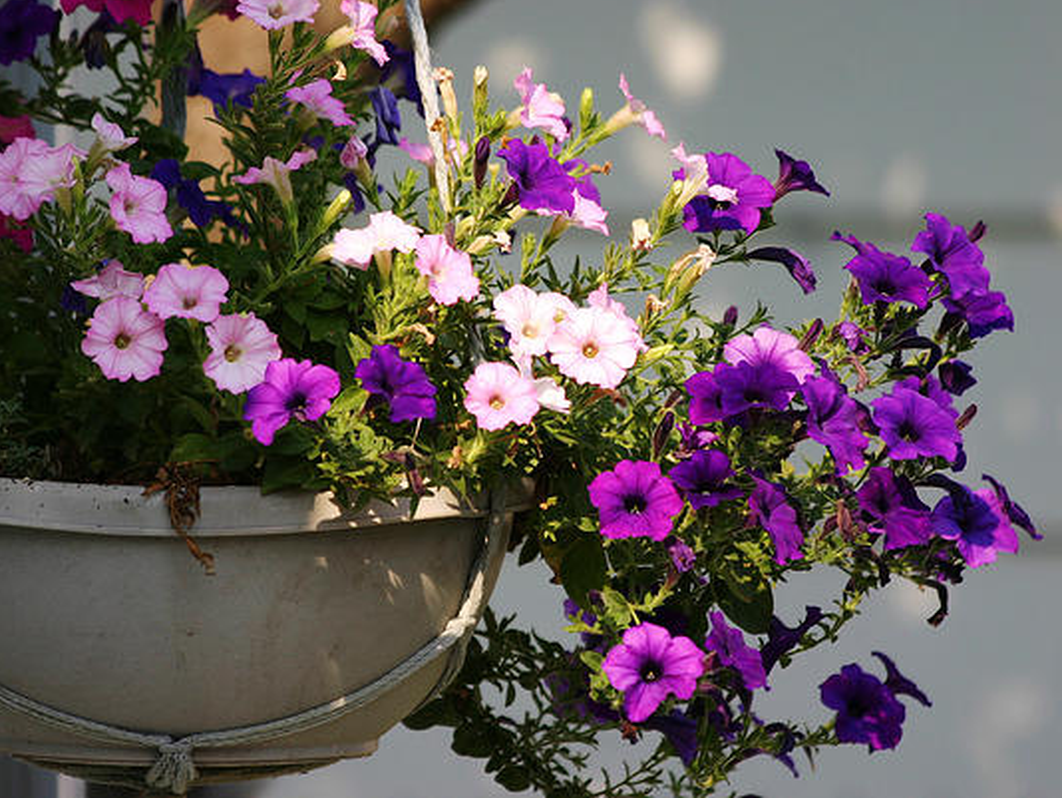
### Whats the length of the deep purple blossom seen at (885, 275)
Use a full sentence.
From one end to the other, the deep purple blossom seen at (885, 275) is roughly 0.06 metres.

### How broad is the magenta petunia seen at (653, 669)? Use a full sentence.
The width across the magenta petunia seen at (653, 669) works out to 0.05 metres.

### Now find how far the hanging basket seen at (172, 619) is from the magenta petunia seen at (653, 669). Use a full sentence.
The direct distance between the magenta petunia seen at (653, 669) and the hanging basket seen at (172, 619) works out to 0.25 metres.

